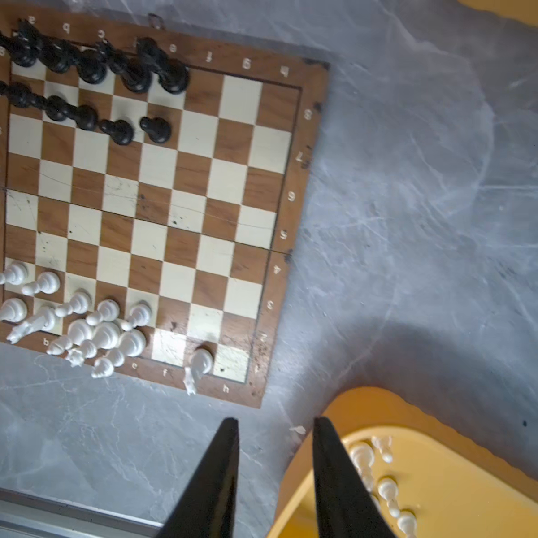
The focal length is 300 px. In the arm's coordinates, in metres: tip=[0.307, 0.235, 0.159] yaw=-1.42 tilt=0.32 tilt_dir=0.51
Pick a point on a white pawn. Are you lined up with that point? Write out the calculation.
White pawn: pixel (14, 310)
Spot straight below the gripper: (292, 295)
Gap right in the image ≈ -0.217 m
Gap up in the image ≈ -0.011 m
Image right, in the arm's axes = (cos(yaw), sin(yaw)) = (cos(-1.42), sin(-1.42)) = (0.150, -0.989)
Image up, in the arm's axes = (-sin(yaw), cos(yaw)) = (0.989, 0.150)
Move = gap right × image right + gap up × image up = -0.217 × (0.150, -0.989) + (-0.011) × (0.989, 0.150) = (-0.043, 0.213) m
Target = tip + move = (0.307, 0.235) + (-0.043, 0.213) = (0.264, 0.448) m
Distance to move = √((-0.043)² + 0.213²) = 0.217 m
Lined up (within 0.02 m)? 0.217 ≥ 0.02, so no
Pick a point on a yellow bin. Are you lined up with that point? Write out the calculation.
Yellow bin: pixel (465, 494)
Spot straight below the gripper: (292, 295)
Gap right in the image ≈ 0.144 m
Gap up in the image ≈ -0.153 m
Image right, in the arm's axes = (cos(yaw), sin(yaw)) = (cos(-1.42), sin(-1.42)) = (0.150, -0.989)
Image up, in the arm's axes = (-sin(yaw), cos(yaw)) = (0.989, 0.150)
Move = gap right × image right + gap up × image up = 0.144 × (0.150, -0.989) + (-0.153) × (0.989, 0.150) = (-0.130, -0.165) m
Target = tip + move = (0.307, 0.235) + (-0.130, -0.165) = (0.177, 0.070) m
Distance to move = √((-0.130)² + (-0.165)²) = 0.210 m
Lined up (within 0.02 m)? 0.210 ≥ 0.02, so no
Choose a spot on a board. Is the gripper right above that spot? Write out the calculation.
Board: pixel (166, 225)
Spot straight below the gripper: (292, 295)
Gap right in the image ≈ -0.092 m
Gap up in the image ≈ 0.052 m
Image right, in the arm's axes = (cos(yaw), sin(yaw)) = (cos(-1.42), sin(-1.42)) = (0.150, -0.989)
Image up, in the arm's axes = (-sin(yaw), cos(yaw)) = (0.989, 0.150)
Move = gap right × image right + gap up × image up = -0.092 × (0.150, -0.989) + 0.052 × (0.989, 0.150) = (0.038, 0.099) m
Target = tip + move = (0.307, 0.235) + (0.038, 0.099) = (0.345, 0.334) m
Distance to move = √(0.038² + 0.099²) = 0.106 m
Lined up (within 0.02 m)? 0.106 ≥ 0.02, so no
